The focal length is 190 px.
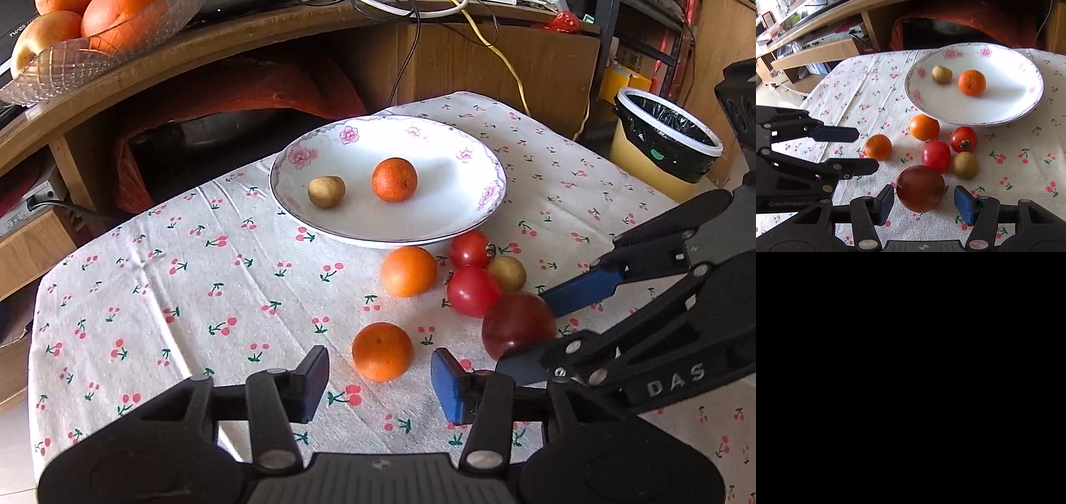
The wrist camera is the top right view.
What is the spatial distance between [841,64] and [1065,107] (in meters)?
0.454

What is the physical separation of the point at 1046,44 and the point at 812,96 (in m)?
0.535

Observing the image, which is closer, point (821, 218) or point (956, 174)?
point (821, 218)

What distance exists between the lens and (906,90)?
0.234 metres

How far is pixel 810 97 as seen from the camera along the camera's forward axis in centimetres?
35.4

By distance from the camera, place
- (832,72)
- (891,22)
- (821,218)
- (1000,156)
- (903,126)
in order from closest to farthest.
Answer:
(821,218) → (1000,156) → (903,126) → (832,72) → (891,22)

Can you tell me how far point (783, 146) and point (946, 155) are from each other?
28.4cm

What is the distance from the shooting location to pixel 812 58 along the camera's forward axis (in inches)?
20.63

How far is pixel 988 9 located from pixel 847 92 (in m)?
0.351

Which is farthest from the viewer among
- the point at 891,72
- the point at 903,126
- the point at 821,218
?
the point at 891,72

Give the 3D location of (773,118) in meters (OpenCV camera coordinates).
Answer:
(-0.141, -0.012, 0.155)

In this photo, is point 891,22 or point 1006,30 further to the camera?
point 891,22

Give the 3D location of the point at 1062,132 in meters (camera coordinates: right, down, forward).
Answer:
(0.178, 0.003, 0.169)

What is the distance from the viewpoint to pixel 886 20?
0.430 meters

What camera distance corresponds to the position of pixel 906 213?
0.165 m

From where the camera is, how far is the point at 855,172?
6.53 inches

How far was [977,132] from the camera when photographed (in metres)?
0.207

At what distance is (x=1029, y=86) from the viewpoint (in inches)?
8.16

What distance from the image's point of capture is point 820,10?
55.9 centimetres

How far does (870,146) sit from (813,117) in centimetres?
17.1

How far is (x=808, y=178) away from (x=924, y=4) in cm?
47.7

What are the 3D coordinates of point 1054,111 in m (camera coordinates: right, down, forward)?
(0.183, -0.024, 0.191)

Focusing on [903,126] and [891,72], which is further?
[891,72]
